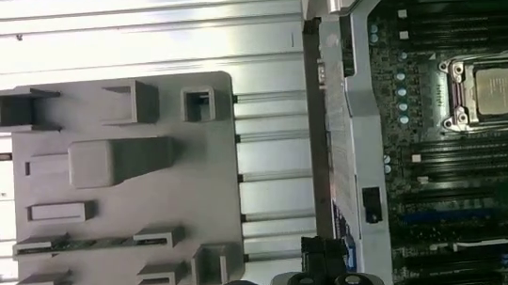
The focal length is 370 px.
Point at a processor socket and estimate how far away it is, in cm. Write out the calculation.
Location: (492, 86)
Opposite edges: (489, 53), (495, 129)
Span in the image = sqrt((495 - 489)^2 + (129 - 53)^2) = 76 px
Real span ≈ 7.4 cm
Depth = focal length * real span / span in the image = 370 * 7.4 / 76 = 36.0 cm
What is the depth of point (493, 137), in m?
0.357
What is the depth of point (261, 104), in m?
0.375
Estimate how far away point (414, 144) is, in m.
0.356
